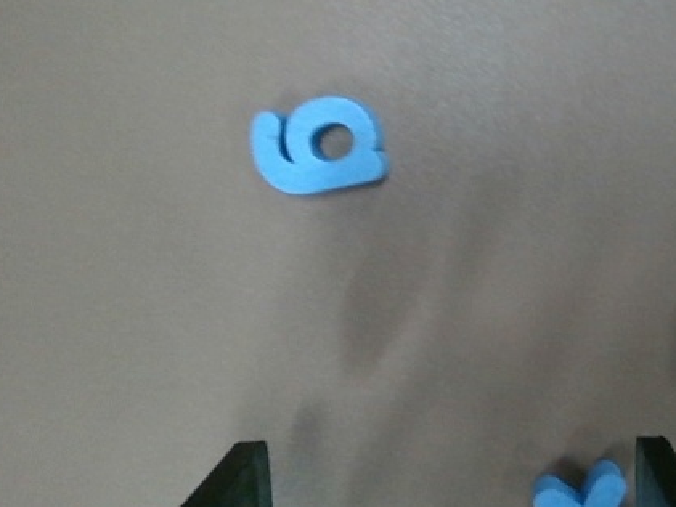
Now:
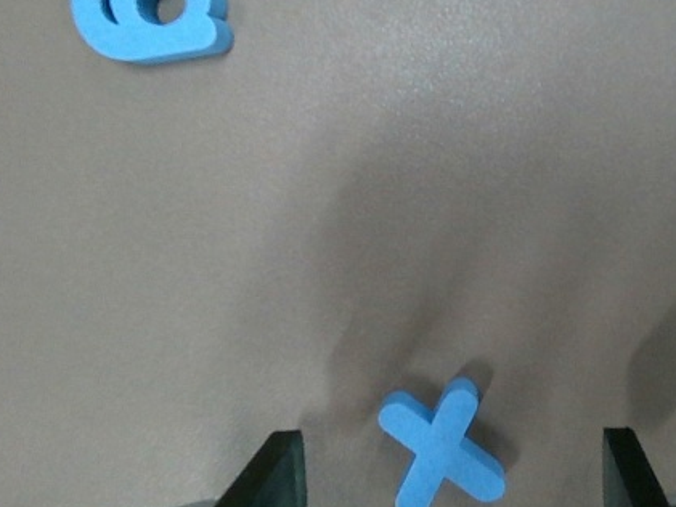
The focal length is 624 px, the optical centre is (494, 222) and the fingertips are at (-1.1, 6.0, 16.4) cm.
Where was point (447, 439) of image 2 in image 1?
out of view
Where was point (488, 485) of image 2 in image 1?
out of view
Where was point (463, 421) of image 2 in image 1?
[612, 503]
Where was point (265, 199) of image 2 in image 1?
[423, 306]
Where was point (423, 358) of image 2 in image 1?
[568, 445]
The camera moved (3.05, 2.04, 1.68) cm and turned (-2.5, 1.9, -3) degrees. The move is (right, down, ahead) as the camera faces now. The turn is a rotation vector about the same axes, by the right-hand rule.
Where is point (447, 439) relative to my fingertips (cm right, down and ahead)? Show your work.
Match in image 1: out of view, so can't triangulate
Depth by eye ≈ 15.6 cm
Right of the camera = (x - centre x) × depth / focal length = (447 - 494) × 15.6 / 624 = -1.2 cm
Down from the camera = (y - centre y) × depth / focal length = (439 - 222) × 15.6 / 624 = 5.4 cm
Offset = (right, down, depth) - fingertips = (-1.2, 5.4, 15.6) - (-1.1, 6.0, 16.4) = (-0.1, -0.6, -0.8) cm
Between the fingers? yes
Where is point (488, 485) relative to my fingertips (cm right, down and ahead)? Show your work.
Match in image 1: out of view, so can't triangulate
Depth by eye ≈ 15.8 cm
Right of the camera = (x - centre x) × depth / focal length = (488 - 494) × 15.8 / 624 = -0.2 cm
Down from the camera = (y - centre y) × depth / focal length = (485 - 222) × 15.8 / 624 = 6.7 cm
Offset = (right, down, depth) - fingertips = (-0.2, 6.7, 15.8) - (-1.1, 6.0, 16.4) = (0.9, 0.7, -0.6) cm
Between the fingers? yes
